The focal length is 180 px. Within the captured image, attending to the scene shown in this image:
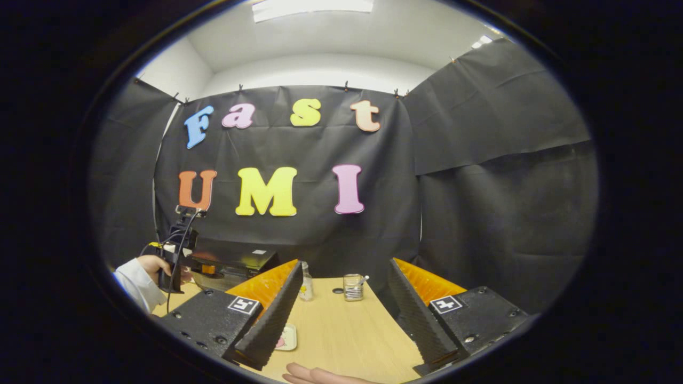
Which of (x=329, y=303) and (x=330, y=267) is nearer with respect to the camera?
(x=329, y=303)

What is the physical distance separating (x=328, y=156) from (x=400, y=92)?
3.142 ft

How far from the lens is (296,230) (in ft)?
2.921

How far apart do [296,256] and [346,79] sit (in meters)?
1.510

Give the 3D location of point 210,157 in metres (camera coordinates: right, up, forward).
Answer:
(-0.834, 0.273, 0.813)

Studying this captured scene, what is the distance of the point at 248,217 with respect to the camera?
0.852m

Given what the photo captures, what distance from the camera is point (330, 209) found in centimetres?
93.2

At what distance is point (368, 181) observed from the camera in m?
0.982

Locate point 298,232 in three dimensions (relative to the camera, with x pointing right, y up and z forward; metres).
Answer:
(-0.244, -0.226, 0.891)

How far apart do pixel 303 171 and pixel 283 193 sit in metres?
0.180

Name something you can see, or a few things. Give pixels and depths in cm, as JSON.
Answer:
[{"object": "oven", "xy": [235, 260], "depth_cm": 51.0}]

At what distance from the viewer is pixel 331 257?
905 millimetres

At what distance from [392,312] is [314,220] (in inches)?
36.08

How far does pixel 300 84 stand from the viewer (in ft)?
3.351

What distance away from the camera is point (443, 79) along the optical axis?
0.693 meters

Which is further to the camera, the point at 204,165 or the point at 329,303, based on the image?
the point at 204,165

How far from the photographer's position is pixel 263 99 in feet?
3.055

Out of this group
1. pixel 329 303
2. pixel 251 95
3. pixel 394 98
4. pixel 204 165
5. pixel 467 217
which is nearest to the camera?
pixel 329 303
